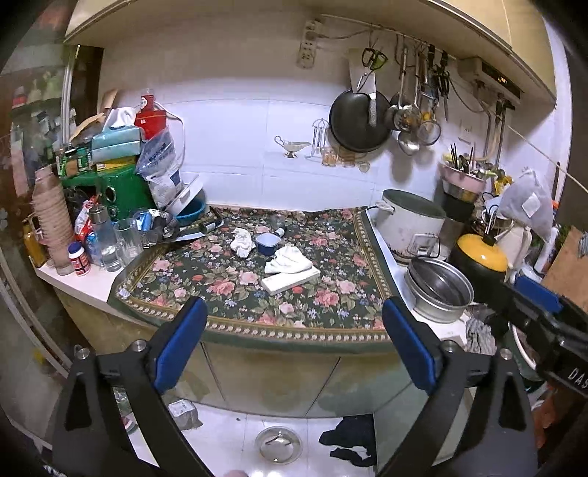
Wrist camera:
**Question:** Is the surface at (x=265, y=165) further away from the camera than the surface at (x=357, y=331)?
**Answer:** yes

**Question:** Does the surface at (x=110, y=226) appear deeper in the image than the surface at (x=433, y=146)?
**Answer:** no

**Question:** Looking at this photo, what's the depth of the surface at (x=294, y=146)? No need to be exact.
**Answer:** I'd say 73 centimeters.

**Question:** Measure the straight-line distance from the surface at (x=294, y=146) to the surface at (x=433, y=146). No need to be exact.
**Answer:** 53 centimeters or so.

**Question:** Based on this photo, what's the distance between the surface at (x=256, y=356) and the surface at (x=265, y=165)? No need to be exact.
**Answer:** The distance is about 60 centimeters.

**Question:** camera-to-surface at (x=132, y=198) minus camera-to-surface at (x=256, y=356)? No need to be exact.
**Answer:** About 11 centimeters.

